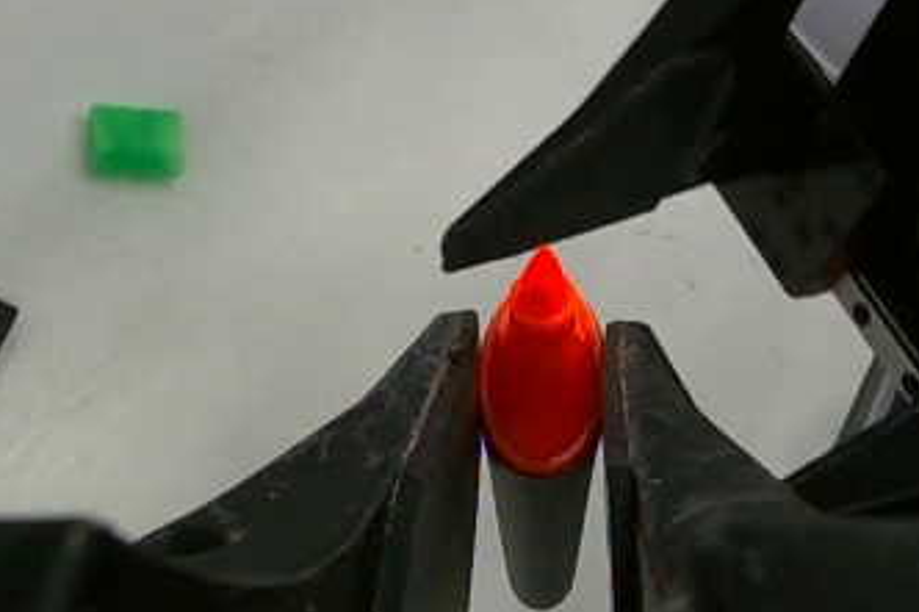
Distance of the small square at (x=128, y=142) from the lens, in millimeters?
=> Approx. 390 mm.
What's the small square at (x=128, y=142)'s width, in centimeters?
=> Approx. 3.3 cm.
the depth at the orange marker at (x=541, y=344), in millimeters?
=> Approx. 128 mm.
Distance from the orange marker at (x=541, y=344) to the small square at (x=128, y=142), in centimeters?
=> Approx. 31.0 cm.
